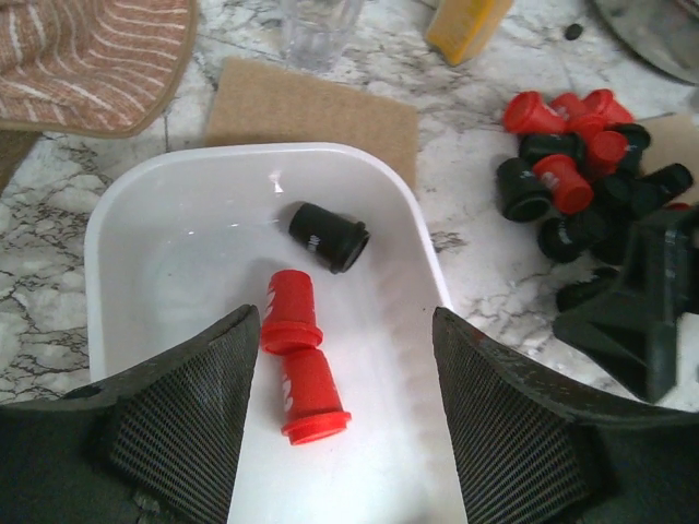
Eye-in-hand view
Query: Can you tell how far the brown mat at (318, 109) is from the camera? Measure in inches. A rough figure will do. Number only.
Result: 12
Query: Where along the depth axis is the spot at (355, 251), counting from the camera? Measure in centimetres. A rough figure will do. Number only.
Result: 25
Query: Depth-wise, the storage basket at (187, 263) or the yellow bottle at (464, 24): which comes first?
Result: storage basket
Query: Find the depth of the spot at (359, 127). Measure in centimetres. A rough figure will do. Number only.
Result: 31
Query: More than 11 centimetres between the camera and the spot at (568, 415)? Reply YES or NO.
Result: NO
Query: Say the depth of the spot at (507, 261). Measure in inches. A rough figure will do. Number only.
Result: 12
